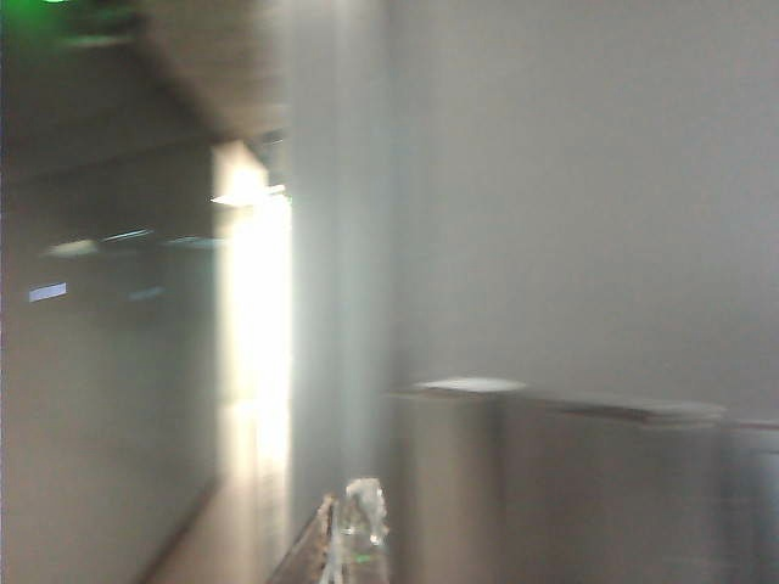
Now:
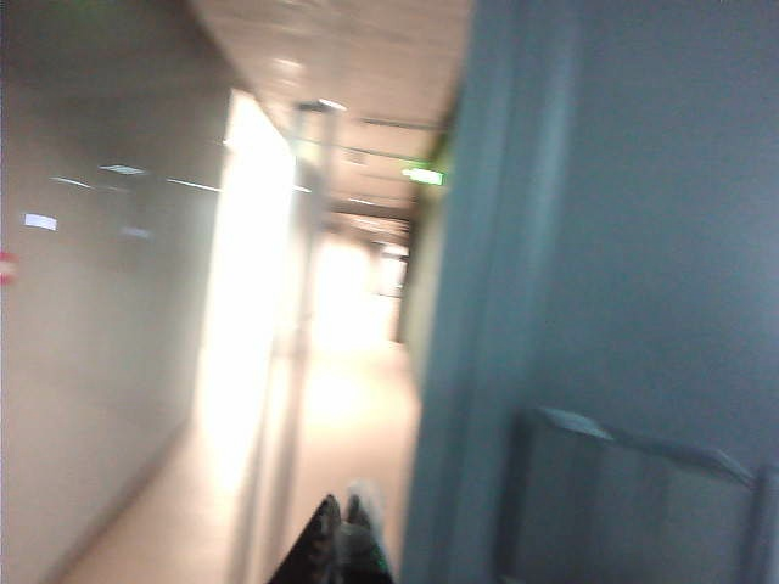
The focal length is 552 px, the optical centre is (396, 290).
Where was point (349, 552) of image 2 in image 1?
on the gripper
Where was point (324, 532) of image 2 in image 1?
on the gripper
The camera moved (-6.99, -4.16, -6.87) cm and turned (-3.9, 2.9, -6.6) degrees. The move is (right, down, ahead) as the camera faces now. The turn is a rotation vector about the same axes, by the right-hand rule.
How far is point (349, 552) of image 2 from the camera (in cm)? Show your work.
In image 1: it moves with the camera, so can't triangulate
Estimated depth ~ 7.9 cm
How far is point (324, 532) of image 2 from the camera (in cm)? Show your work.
In image 1: it moves with the camera, so can't triangulate
Estimated depth ~ 8.3 cm
